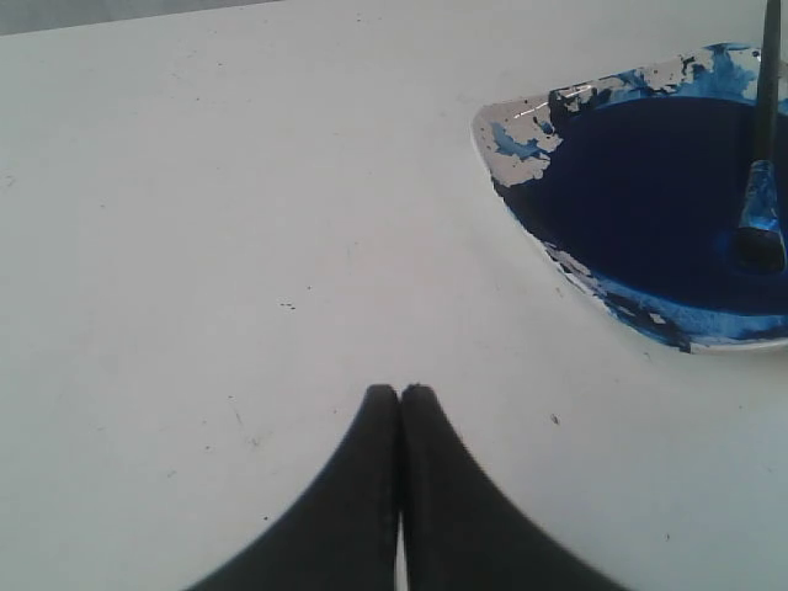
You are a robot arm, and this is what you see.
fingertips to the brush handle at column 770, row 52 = 42.8 cm.
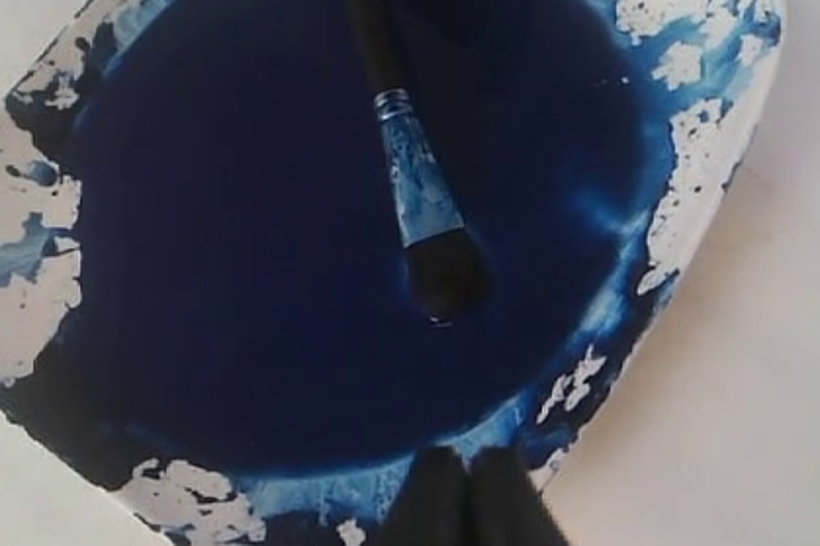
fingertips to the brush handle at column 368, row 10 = 23.9 cm.
